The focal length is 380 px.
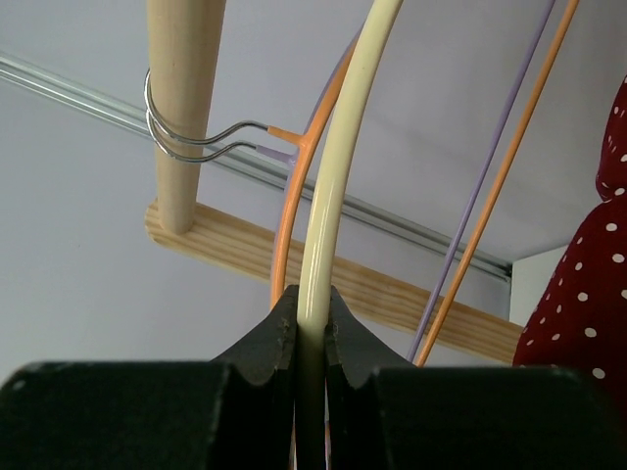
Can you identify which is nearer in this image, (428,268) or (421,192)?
(421,192)

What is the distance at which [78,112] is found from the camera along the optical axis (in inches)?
23.41

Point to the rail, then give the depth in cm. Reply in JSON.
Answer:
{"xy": [181, 108], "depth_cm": 18.6}

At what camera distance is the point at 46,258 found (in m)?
0.529

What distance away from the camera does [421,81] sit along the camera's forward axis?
0.409 metres

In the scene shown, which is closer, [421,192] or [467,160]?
[467,160]

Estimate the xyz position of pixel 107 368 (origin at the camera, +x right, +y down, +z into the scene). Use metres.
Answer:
(-0.019, 0.012, 0.034)

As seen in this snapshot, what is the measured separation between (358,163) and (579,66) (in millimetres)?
296

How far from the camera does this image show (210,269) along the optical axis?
0.591m

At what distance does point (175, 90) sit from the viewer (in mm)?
174

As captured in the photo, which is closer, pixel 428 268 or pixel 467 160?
pixel 467 160

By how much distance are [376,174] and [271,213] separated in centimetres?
18.7

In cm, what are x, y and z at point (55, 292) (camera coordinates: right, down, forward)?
(-36.0, 7.5, 52.1)

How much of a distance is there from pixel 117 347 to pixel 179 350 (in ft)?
0.272

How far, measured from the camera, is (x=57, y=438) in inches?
1.20

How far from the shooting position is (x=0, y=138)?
0.554 m

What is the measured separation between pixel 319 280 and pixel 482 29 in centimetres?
34.1

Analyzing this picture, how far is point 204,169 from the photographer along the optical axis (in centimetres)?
63.2

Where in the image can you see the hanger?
[340, 148]
